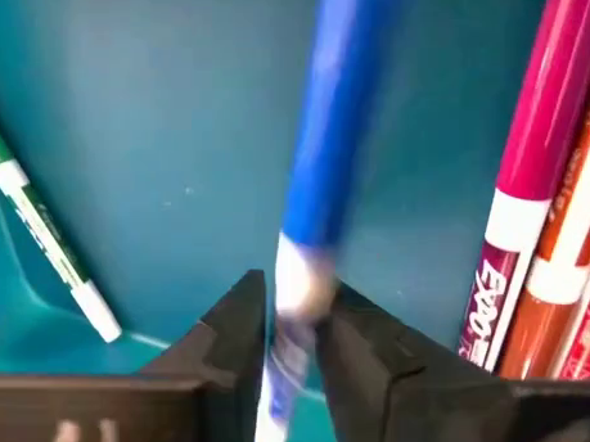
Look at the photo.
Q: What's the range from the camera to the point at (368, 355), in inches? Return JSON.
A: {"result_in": 2.7}
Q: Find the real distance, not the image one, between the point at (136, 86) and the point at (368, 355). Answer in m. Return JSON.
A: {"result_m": 0.109}
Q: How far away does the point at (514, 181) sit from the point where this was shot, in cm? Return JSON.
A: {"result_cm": 9.4}
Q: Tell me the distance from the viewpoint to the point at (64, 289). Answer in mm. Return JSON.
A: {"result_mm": 190}
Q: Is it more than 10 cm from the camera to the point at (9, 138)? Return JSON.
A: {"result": true}
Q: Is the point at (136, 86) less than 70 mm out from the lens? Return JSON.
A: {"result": false}
